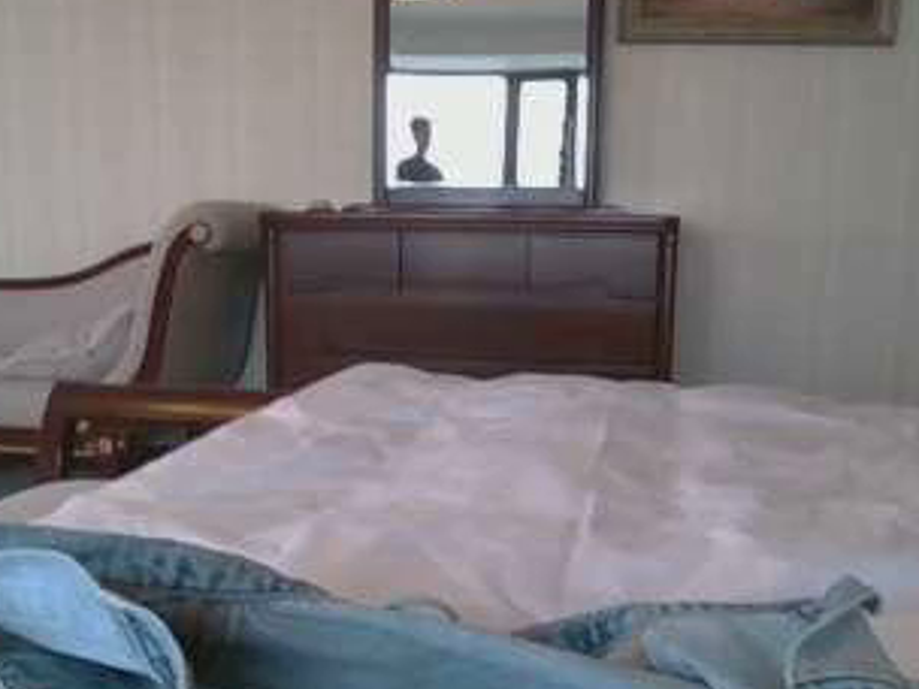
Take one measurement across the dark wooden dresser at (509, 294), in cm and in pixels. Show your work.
True size: about 112.8 cm
Endpoints: (269, 300), (671, 290)
Apparent size = sqrt((671 - 269)^2 + (300 - 290)^2) = 402 px
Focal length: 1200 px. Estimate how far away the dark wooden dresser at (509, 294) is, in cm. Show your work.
Distance from the camera = focal length * true size / apparent size = 1200 * 112.8 / 402 = 336.7 cm
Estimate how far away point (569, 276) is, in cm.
328.2
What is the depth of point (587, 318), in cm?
329.3
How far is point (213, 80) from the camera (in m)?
3.79
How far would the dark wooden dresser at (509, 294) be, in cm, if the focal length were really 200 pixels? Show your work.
Distance from the camera = focal length * true size / apparent size = 200 * 112.8 / 402 = 56.1 cm
